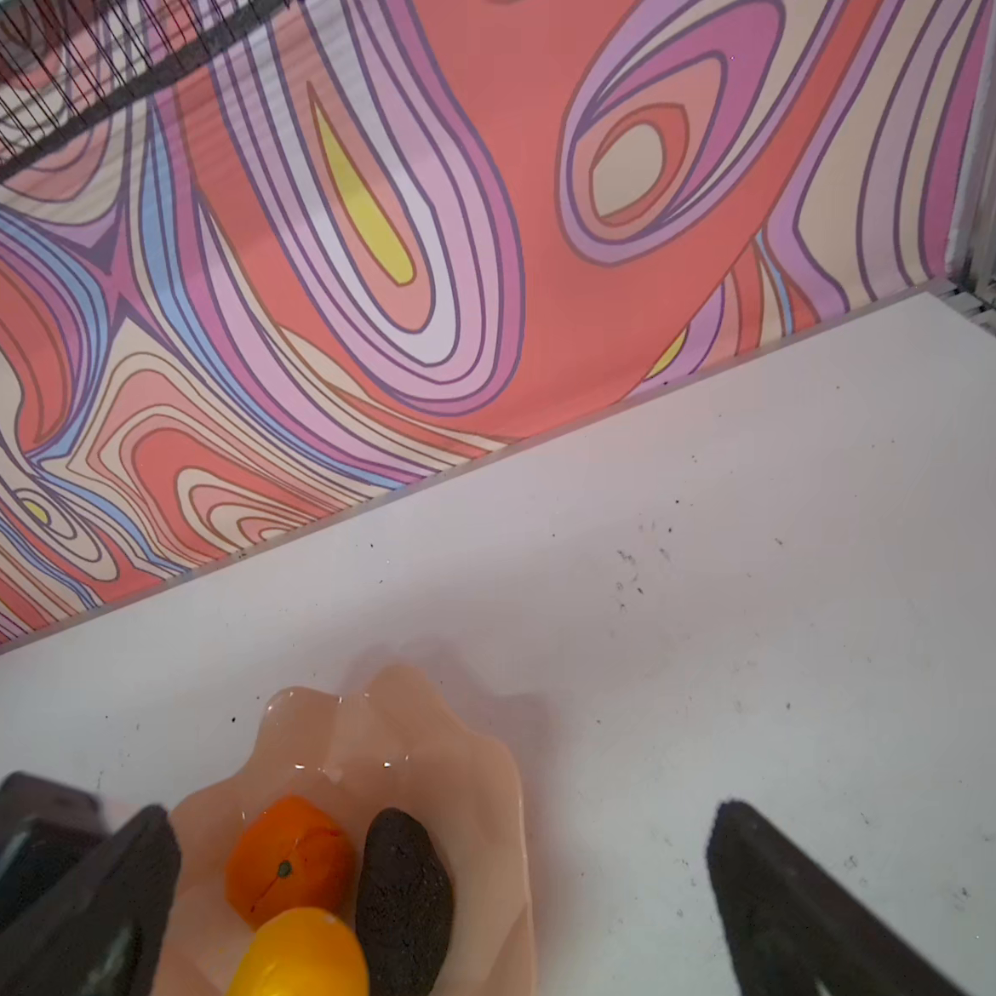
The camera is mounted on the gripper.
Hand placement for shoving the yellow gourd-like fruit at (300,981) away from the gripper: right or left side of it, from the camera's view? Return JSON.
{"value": "right"}

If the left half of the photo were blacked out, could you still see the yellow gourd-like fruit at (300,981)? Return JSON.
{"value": "no"}

